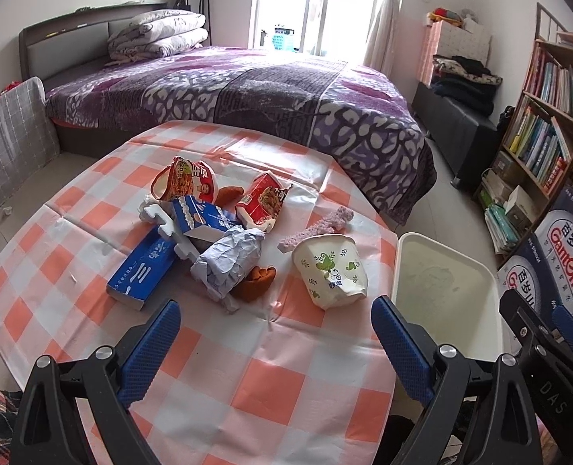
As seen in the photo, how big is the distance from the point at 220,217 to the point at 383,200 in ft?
1.300

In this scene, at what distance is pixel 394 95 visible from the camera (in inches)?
31.02

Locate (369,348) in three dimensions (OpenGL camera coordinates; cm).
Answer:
(8.9, -12.4, -23.3)

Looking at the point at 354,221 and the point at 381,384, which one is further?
the point at 354,221

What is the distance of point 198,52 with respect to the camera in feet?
4.275

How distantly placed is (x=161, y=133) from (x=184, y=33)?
61.81 inches

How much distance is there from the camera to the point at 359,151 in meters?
0.538

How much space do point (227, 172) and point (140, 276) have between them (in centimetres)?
24.5

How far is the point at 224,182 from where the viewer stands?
0.400 m

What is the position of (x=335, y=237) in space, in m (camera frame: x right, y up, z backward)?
(0.059, -0.006, -0.290)

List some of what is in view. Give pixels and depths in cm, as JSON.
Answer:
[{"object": "checkered table", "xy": [281, 385], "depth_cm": 20.3}, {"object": "purple bed", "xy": [264, 92], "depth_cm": 55.1}, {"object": "blue box", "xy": [143, 269], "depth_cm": 23.2}, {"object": "pink strip", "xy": [319, 224], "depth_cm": 34.1}]

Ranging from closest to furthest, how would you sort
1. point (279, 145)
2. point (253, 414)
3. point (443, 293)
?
point (253, 414) → point (443, 293) → point (279, 145)

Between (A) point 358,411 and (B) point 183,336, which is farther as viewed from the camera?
(B) point 183,336

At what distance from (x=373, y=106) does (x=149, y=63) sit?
1317 millimetres

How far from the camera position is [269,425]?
17.4 cm

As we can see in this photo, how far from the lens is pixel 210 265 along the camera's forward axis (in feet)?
0.725

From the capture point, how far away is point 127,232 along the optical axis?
0.301m

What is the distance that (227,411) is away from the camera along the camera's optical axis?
0.178 m
